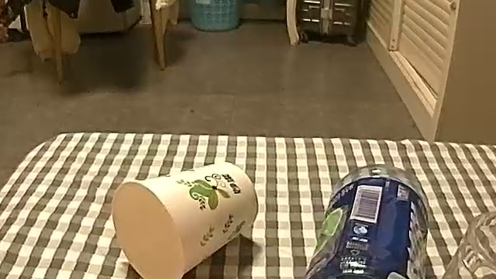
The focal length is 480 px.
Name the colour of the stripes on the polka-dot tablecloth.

It's checkered, not polka-dot.

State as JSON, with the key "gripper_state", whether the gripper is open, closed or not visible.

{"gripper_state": "not visible"}

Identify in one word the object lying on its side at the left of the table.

Cup

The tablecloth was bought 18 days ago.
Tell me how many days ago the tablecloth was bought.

The tablecloth was bought 18 days ago.

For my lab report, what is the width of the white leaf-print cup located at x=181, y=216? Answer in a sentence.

It measures about 6.3 cm.

